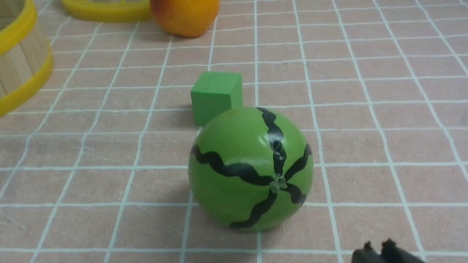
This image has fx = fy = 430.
If a function returns true when its first argument is farther from the camera, does `check(the green cube @ <217, 98>, the toy watermelon)` return true? yes
If y counts upward from the bottom of the image, does max(y of the toy watermelon, y of the green cube @ <217, 98>) equal the y of the toy watermelon? no
